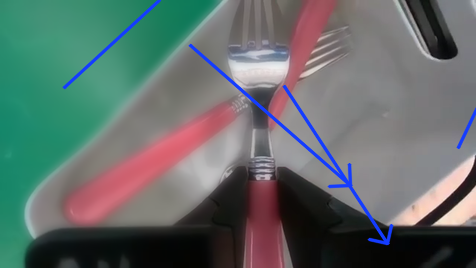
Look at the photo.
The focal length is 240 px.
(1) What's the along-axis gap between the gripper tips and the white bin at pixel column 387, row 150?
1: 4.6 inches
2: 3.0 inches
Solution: 2
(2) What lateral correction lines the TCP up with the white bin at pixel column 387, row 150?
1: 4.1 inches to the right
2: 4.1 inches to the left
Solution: 1
